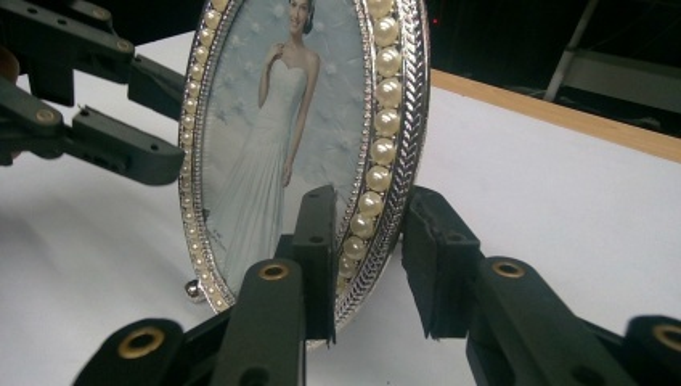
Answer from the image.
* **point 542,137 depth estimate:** 12.8in
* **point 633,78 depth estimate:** 56.3in
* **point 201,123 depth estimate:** 6.3in
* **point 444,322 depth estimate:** 3.0in
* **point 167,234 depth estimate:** 8.7in
